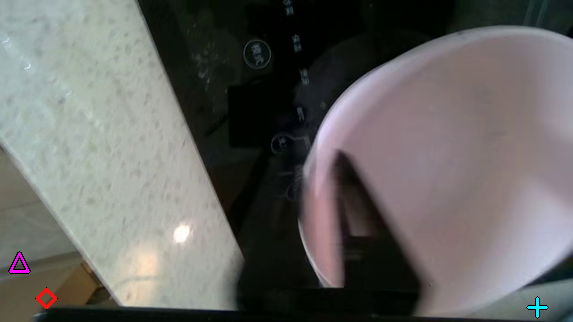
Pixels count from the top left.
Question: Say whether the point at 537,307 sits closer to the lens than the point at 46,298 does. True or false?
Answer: True

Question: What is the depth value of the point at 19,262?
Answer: Approx. 1.22 m

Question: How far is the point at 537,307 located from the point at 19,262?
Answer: Approx. 1.70 m

